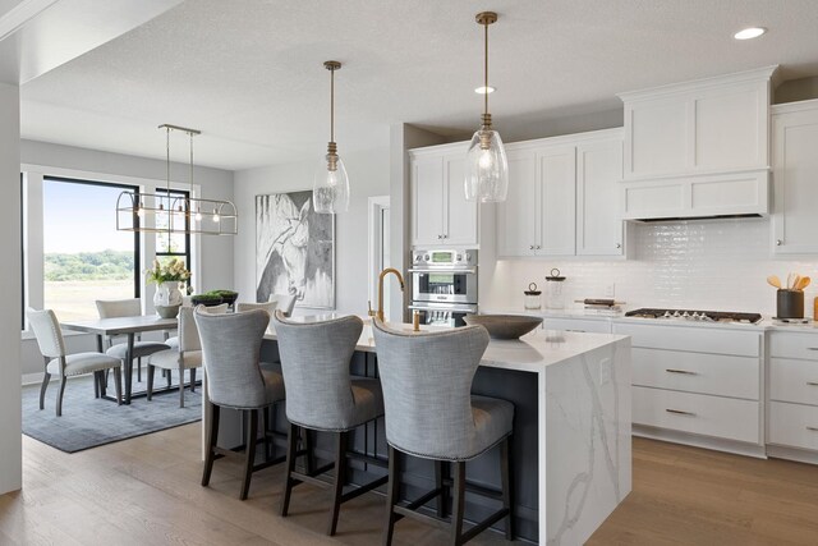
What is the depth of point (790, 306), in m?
3.908
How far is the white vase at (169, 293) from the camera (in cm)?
556.6
